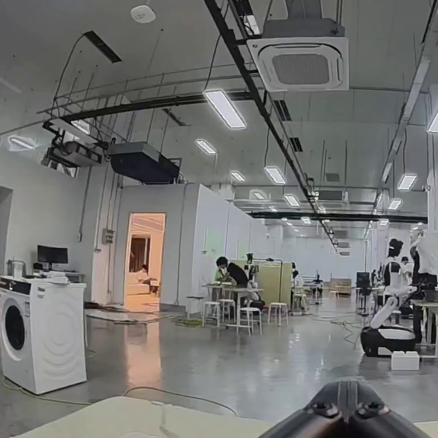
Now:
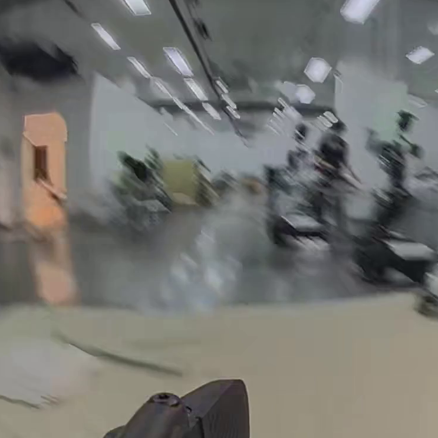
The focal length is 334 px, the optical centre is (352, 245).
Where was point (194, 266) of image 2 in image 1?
[286, 370]
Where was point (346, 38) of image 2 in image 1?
[431, 148]
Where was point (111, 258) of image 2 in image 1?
[205, 353]
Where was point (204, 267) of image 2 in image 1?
[295, 371]
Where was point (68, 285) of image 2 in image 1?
[157, 372]
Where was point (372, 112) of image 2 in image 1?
out of view
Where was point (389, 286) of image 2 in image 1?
out of view
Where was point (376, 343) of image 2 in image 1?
out of view
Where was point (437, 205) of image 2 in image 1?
out of view
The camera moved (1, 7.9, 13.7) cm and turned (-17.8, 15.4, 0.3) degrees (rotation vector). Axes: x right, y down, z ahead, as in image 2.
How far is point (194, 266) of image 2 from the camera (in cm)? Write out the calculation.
Same point in image 1: (286, 370)
Lens distortion: too large to triangulate
Estimated depth ~ 320.3 cm
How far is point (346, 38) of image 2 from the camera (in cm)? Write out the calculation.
Same point in image 1: (431, 148)
Lens distortion: too large to triangulate
Estimated depth ~ 581.7 cm
